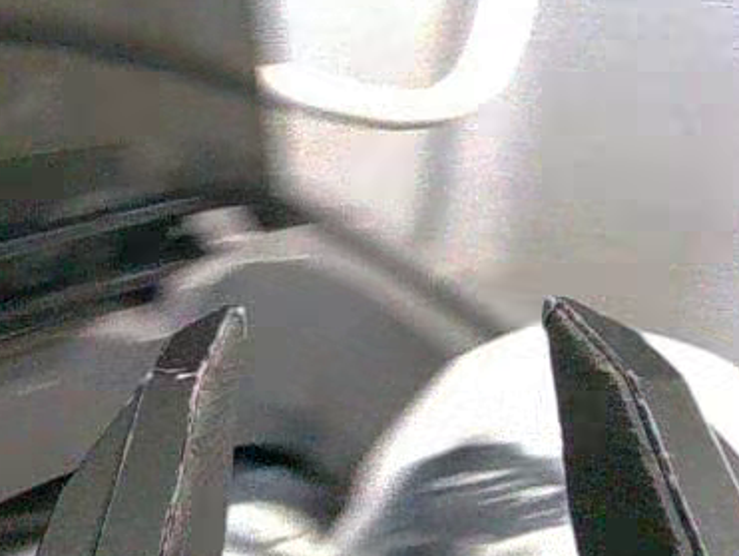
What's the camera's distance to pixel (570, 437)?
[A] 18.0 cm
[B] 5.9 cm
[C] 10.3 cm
[C]
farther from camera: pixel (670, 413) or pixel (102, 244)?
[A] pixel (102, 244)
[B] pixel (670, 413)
[A]
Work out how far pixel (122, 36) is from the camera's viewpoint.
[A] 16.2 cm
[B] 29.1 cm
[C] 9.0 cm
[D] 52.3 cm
[B]
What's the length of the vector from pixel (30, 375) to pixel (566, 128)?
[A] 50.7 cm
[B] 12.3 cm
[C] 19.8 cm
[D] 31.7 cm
[A]
